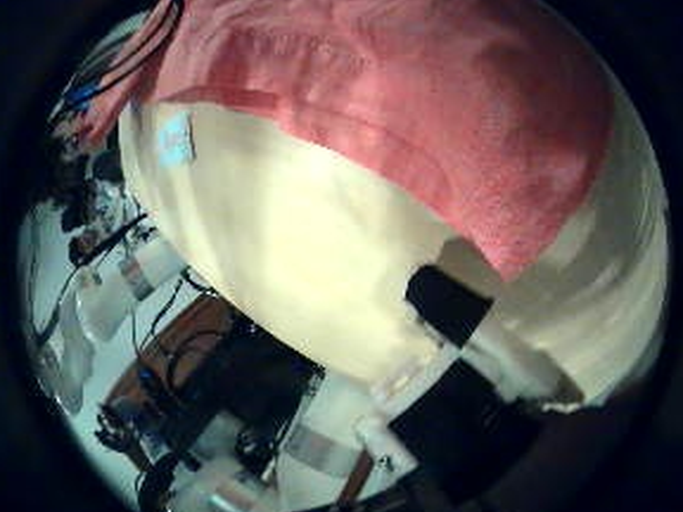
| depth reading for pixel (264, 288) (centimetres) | 15.0 |
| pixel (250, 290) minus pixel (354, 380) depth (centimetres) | -2.8 |
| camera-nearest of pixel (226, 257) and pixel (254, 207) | pixel (254, 207) |
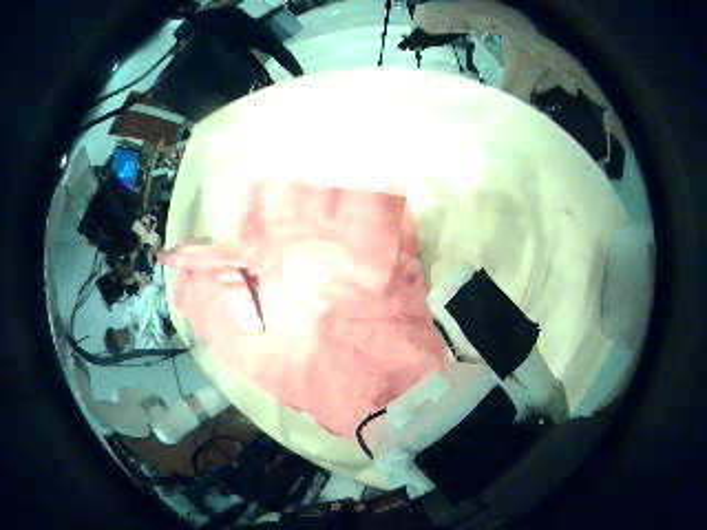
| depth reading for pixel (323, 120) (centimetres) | 16.4 |
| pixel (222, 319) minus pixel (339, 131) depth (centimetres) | 4.8 |
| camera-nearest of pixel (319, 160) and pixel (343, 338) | pixel (343, 338) |
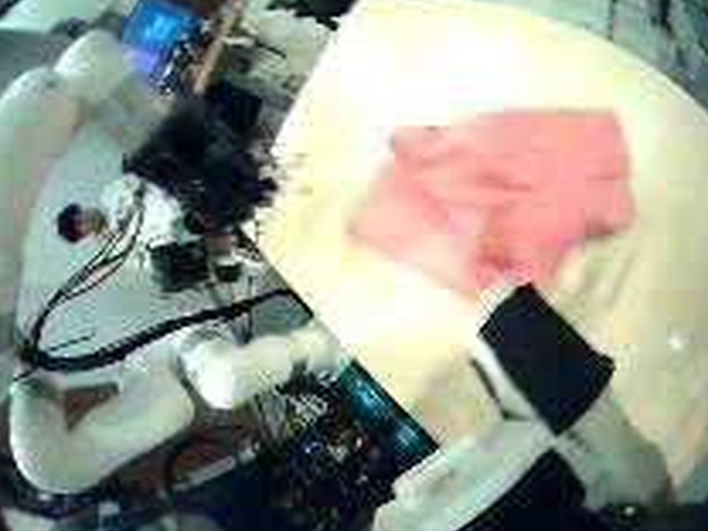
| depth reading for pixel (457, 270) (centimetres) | 37.3 |
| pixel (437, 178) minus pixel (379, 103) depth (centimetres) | -12.6 |
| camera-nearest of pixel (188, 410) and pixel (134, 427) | pixel (134, 427) |
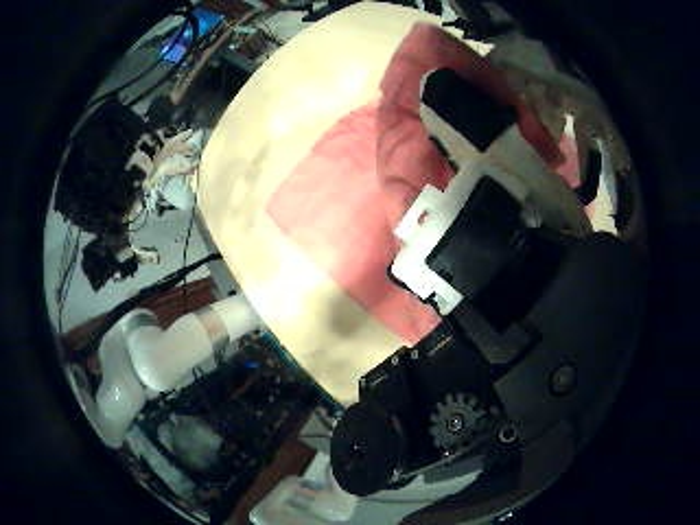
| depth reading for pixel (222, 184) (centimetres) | 30.2 |
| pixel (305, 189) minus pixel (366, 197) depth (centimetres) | 2.8 |
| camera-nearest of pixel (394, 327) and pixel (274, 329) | pixel (394, 327) |
